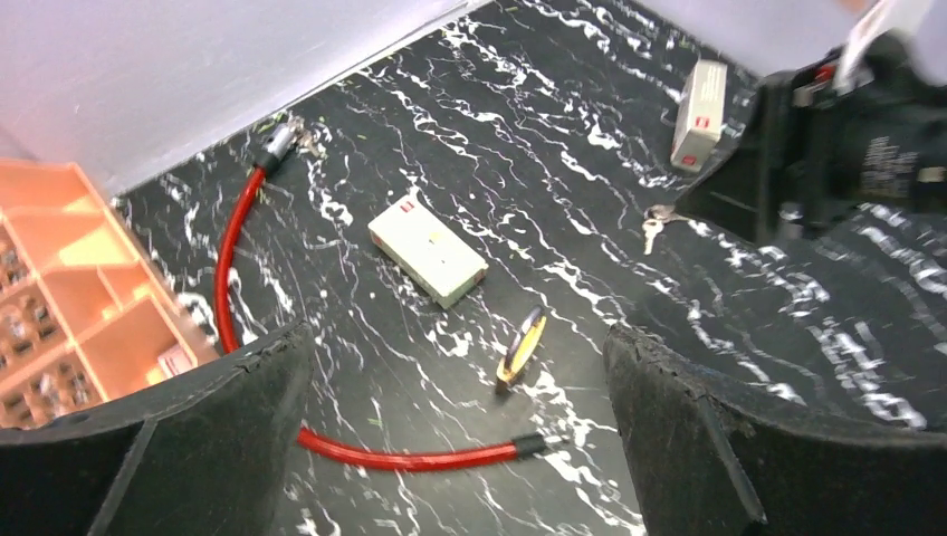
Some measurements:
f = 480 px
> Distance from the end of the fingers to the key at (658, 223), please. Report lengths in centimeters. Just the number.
42.3
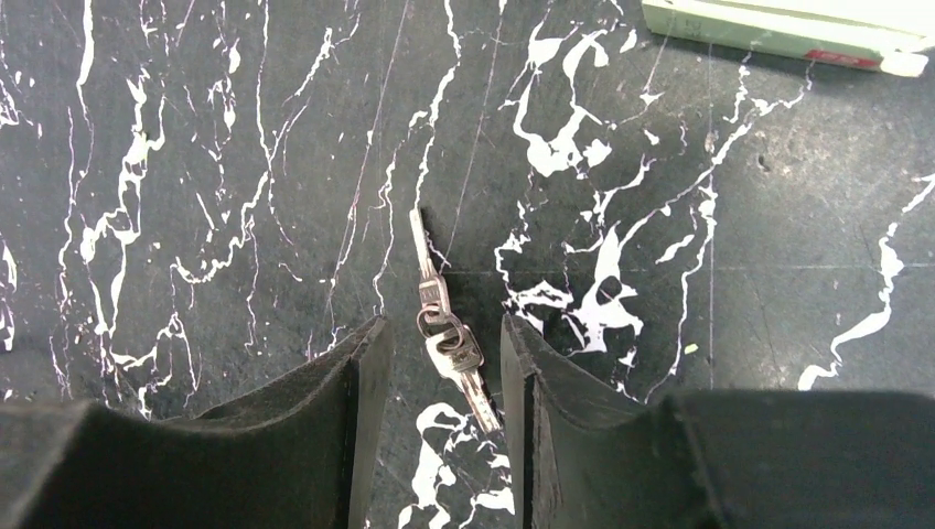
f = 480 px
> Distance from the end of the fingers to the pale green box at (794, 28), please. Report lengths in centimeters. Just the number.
11.2
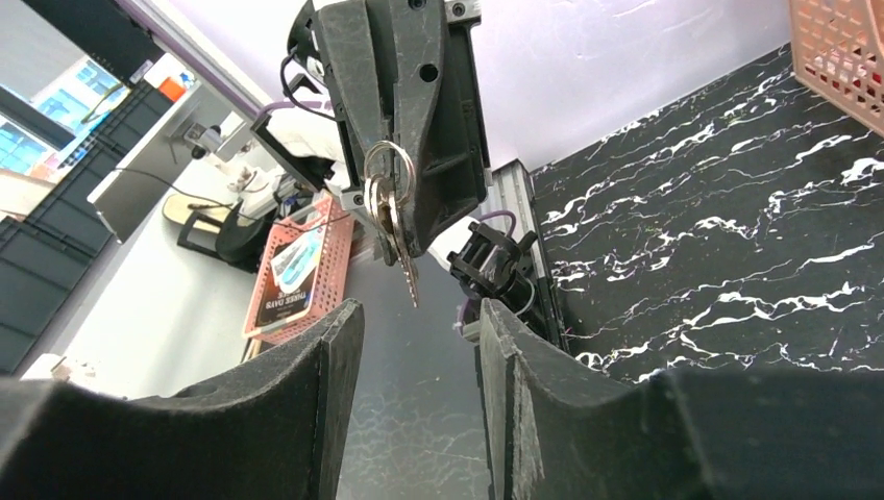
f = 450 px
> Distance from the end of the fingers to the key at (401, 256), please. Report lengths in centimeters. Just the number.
1.9
